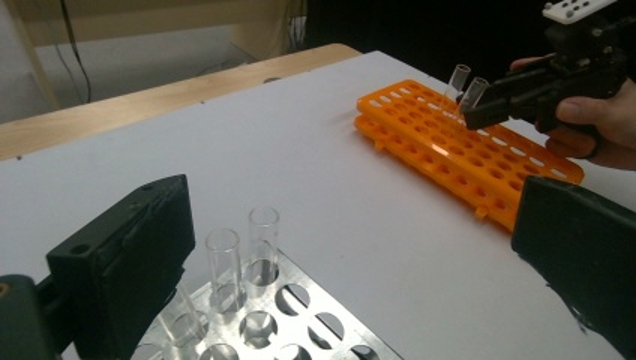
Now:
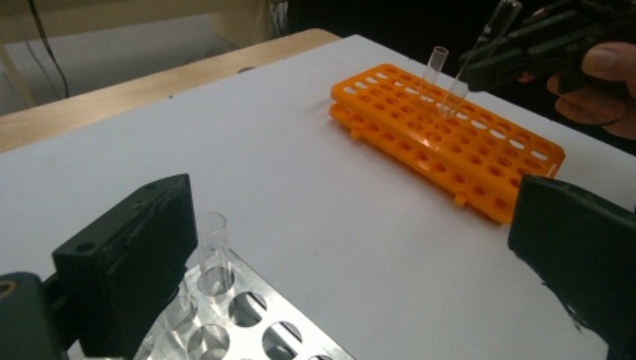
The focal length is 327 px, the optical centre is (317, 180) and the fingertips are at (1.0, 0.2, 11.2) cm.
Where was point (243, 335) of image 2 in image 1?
[290, 322]
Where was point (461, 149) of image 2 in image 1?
[482, 163]
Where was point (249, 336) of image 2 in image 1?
[295, 324]
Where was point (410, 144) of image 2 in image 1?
[432, 157]
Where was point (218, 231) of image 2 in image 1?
[270, 224]
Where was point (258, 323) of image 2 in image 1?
[302, 313]
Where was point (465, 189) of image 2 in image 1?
[486, 203]
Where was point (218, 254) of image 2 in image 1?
[264, 247]
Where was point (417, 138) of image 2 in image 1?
[440, 152]
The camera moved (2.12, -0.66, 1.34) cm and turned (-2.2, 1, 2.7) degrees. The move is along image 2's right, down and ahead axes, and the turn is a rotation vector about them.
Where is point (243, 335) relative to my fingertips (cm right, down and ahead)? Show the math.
In image 1: (290, 322)
Lens distortion: small
Corrected for the turn = (290, 322) rotated by (2.2, -1, -2.7) degrees = (291, 309)
Disparity in x = 291 - 243 = 48 px
Pixels from centre = 291 - 317 = -26 px
Depth = (focal length · move right - pixels from centre · move ahead) / disparity = (327 · 2.12 - (-26) · 1.34) / 48 = (693.24 - (-34.84)) / 48 = 728.08 / 48 = 15.2 cm
Right of the camera = (x - centre x) · depth / focal length = (243 - 317) · 15.2 / 327 = -3.4 cm
Down from the camera = (y - centre y) · depth / focal length = (335 - 180) · 15.2 / 327 = 7.2 cm
Offset = (right, down, depth) - fingertips = (-3.4, 7.2, 15.2) - (1.0, 0.2, 11.2) = (-4.4, 7.0, 4.0) cm
Would closing now pinch that exact spot? no
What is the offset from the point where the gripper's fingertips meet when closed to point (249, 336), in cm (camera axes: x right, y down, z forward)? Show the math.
In image 1: (295, 324)
Lens distortion: small
Corrected for the turn = (295, 324) rotated by (2.2, -1, -2.7) degrees = (296, 310)
Disparity in x = 296 - 249 = 47 px
Pixels from centre = 296 - 317 = -21 px
Depth = (focal length · move right - pixels from centre · move ahead) / disparity = (327 · 2.12 - (-21) · 1.34) / 47 = (693.24 - (-28.14)) / 47 = 721.38 / 47 = 15.3 cm
Right of the camera = (x - centre x) · depth / focal length = (249 - 317) · 15.3 / 327 = -3.2 cm
Down from the camera = (y - centre y) · depth / focal length = (336 - 180) · 15.3 / 327 = 7.3 cm
Offset = (right, down, depth) - fingertips = (-3.2, 7.3, 15.3) - (1.0, 0.2, 11.2) = (-4.2, 7.1, 4.1) cm
Would closing now pinch that exact spot? no
